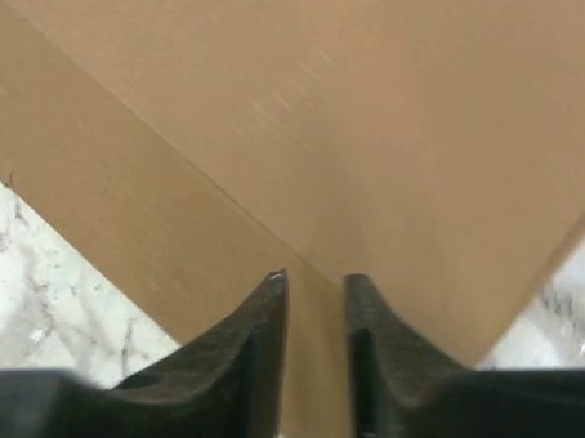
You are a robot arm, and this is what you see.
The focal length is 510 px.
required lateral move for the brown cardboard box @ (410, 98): right
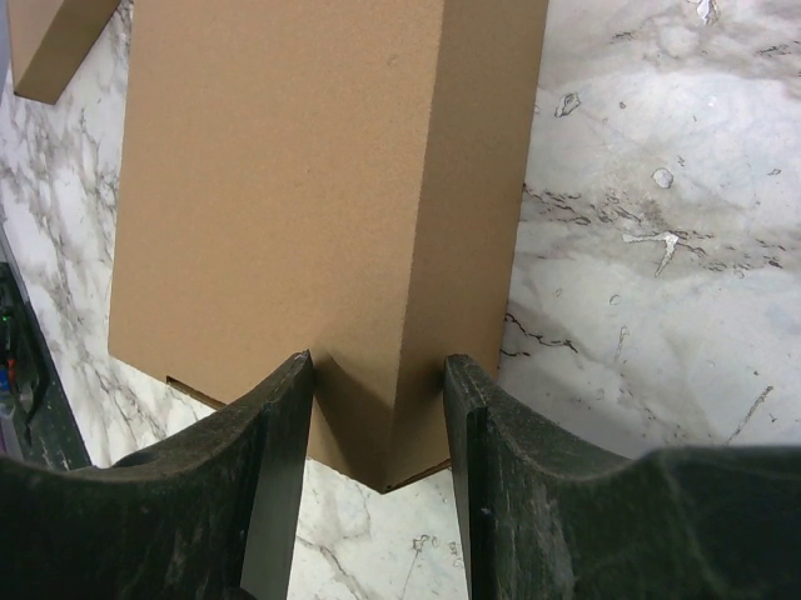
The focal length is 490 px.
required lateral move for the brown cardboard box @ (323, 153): left
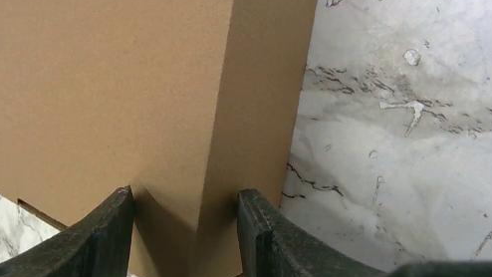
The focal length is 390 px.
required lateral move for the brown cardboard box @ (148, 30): left
